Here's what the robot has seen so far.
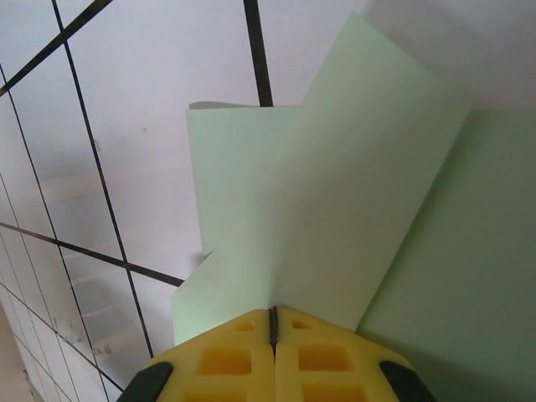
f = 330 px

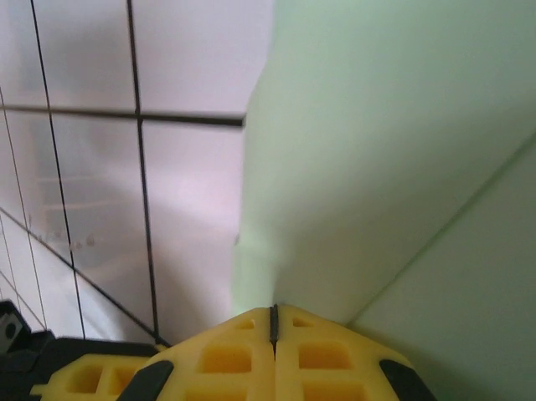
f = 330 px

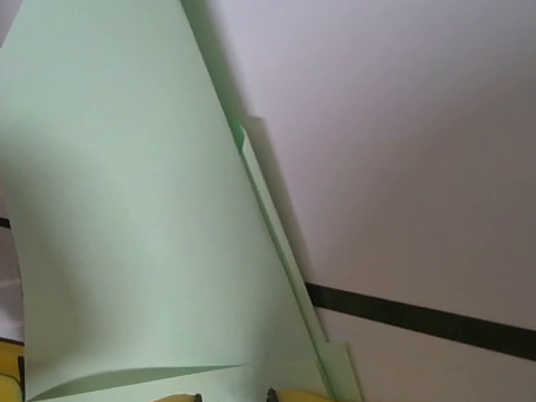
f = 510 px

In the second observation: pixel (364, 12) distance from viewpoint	65 mm
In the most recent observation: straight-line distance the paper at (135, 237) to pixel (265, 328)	40 mm
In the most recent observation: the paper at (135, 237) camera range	116 mm
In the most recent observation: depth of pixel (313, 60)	85 mm
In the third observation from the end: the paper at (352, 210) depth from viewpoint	69 mm
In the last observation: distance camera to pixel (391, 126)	77 mm
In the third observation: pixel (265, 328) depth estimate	94 mm
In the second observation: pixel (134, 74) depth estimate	122 mm
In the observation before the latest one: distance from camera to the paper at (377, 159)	69 mm
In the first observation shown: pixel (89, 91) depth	130 mm
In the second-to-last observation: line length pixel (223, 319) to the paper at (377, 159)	79 mm
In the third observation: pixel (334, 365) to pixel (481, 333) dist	28 mm
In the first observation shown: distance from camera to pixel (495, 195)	52 mm
